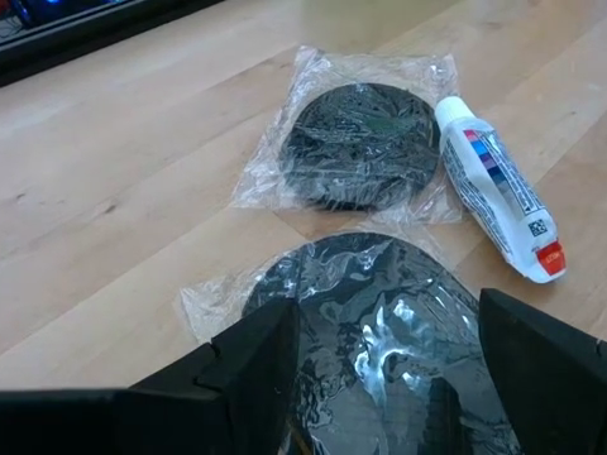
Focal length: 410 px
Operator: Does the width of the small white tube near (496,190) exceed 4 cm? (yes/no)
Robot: no
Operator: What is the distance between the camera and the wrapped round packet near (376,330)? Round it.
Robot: roughly 13 cm
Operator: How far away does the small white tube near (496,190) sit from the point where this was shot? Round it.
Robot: roughly 15 cm
